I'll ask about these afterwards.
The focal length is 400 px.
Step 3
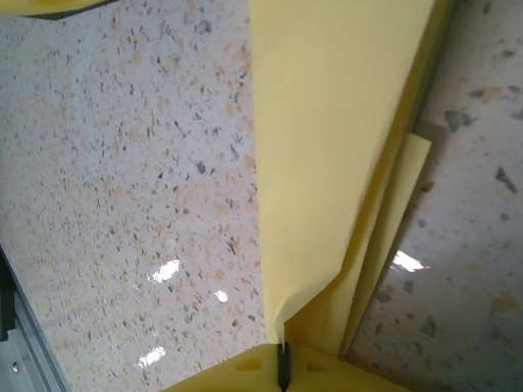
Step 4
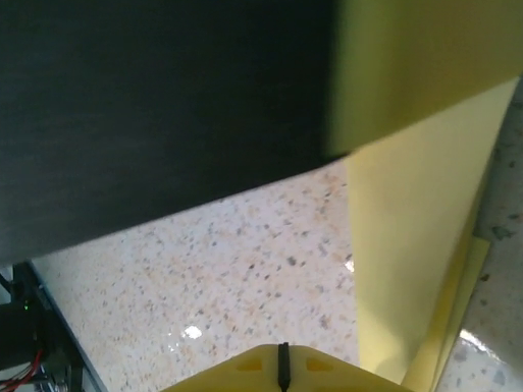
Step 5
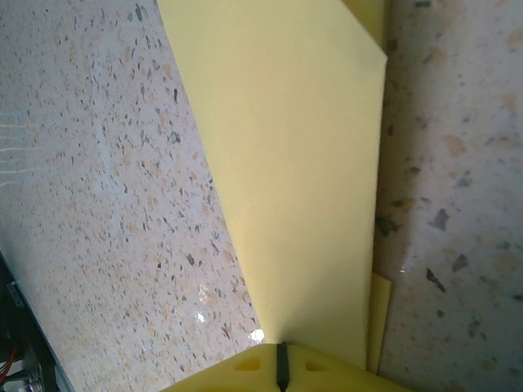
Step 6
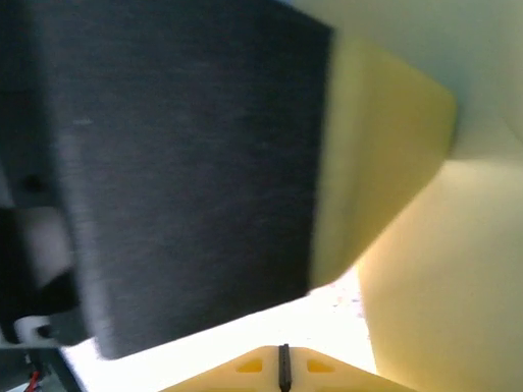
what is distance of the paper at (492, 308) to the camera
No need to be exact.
Around 0.08 m.
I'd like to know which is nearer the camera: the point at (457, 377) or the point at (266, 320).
I'd say the point at (457, 377).
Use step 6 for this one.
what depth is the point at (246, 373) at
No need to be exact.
It's roughly 0.07 m from the lens.
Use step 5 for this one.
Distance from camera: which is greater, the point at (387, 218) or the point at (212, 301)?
The more distant is the point at (212, 301).
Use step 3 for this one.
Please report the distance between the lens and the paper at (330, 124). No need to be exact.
It's 0.07 m away.
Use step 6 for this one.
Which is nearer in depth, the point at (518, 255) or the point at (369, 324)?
Pretty sure it's the point at (518, 255).
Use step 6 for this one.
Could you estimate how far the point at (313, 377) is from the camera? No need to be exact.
0.07 m.
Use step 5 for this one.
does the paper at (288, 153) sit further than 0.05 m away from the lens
yep
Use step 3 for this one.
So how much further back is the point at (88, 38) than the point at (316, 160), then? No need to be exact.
The point at (88, 38) is 0.08 m farther back.
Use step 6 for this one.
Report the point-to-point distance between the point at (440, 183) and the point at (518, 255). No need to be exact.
Close to 0.02 m.
